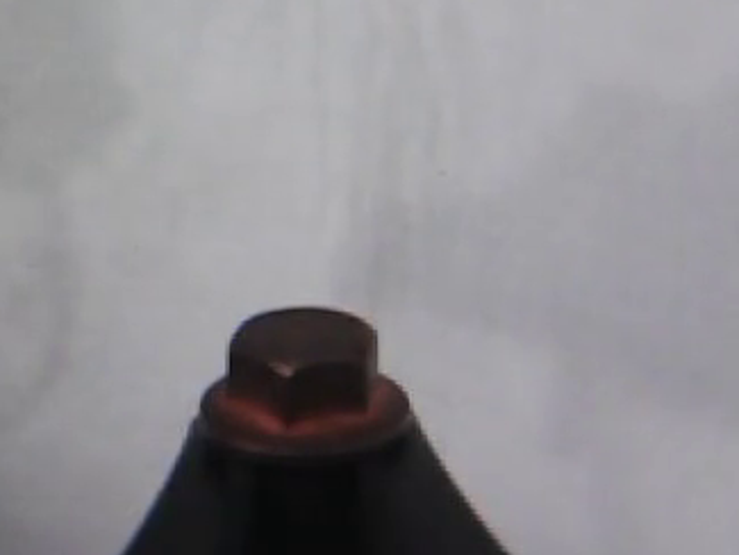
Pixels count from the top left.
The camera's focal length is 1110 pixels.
Find the real distance, not the image one, between the copper bolt at (303, 376) and the spot at (194, 374). [millimeters]
Answer:
168
Find the real distance, not the image one, between the spot at (405, 444) and the spot at (230, 415). [millimeters]
Answer:
16
Find the real distance, not the image one, between the spot at (430, 23) and the spot at (649, 114). [millimeters]
Answer:
55
Find the real distance, not the image one, between the spot at (521, 456) and the spot at (574, 67). [millimeters]
Answer:
90
Estimate depth: the spot at (649, 114). [millimeters]
Answer:
264
